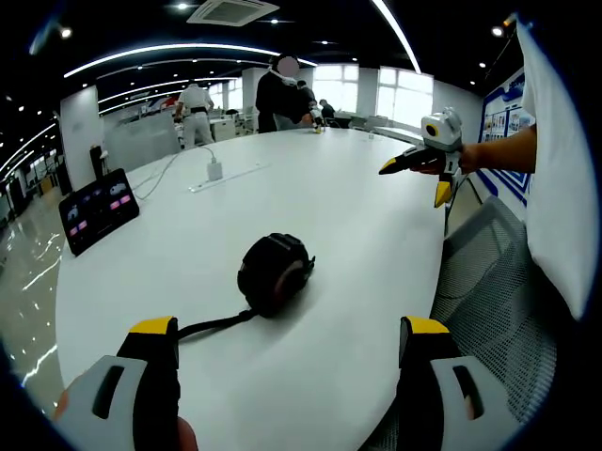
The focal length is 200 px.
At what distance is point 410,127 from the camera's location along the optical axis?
4241 mm

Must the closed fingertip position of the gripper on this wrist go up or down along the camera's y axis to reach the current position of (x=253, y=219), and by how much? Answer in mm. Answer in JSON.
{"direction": "up", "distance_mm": 78}

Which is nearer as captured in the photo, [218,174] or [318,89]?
[218,174]

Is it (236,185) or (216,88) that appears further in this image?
(216,88)

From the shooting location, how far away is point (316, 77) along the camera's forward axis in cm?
511.3

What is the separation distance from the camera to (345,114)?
16.645ft

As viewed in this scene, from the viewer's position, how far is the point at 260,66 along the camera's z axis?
4728 mm

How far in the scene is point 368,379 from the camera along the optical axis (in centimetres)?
16.1

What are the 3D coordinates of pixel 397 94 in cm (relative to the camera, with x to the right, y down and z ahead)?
(277.9, -369.7, 401.8)

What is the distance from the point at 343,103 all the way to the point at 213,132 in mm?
4295

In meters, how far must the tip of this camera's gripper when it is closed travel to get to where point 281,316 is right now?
0.121

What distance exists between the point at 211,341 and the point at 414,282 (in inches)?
11.79

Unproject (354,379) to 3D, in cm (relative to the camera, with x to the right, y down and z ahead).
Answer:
(6.3, 16.3, 16.3)

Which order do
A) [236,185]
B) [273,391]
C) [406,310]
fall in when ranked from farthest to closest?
[236,185] → [406,310] → [273,391]

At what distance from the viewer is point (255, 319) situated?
21.7 centimetres

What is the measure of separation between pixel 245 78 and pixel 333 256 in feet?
22.773

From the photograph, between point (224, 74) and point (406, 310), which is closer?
point (406, 310)

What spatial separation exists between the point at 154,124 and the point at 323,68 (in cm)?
629.2

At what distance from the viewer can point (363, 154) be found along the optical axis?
2.993ft

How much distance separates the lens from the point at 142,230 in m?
0.348

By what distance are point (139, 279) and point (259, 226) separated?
24.4cm

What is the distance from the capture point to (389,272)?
0.939 feet

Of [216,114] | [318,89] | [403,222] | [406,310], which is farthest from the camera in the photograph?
[318,89]

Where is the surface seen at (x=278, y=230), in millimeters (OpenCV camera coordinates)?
(-32, 3, 366)

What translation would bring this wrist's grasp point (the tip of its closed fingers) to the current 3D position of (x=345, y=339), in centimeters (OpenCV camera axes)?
(5.4, 7.1, 8.6)

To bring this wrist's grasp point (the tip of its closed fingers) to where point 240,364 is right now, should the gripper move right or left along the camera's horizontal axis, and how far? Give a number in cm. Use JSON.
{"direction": "left", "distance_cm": 6.3}

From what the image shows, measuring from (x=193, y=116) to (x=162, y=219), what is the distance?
2686 millimetres
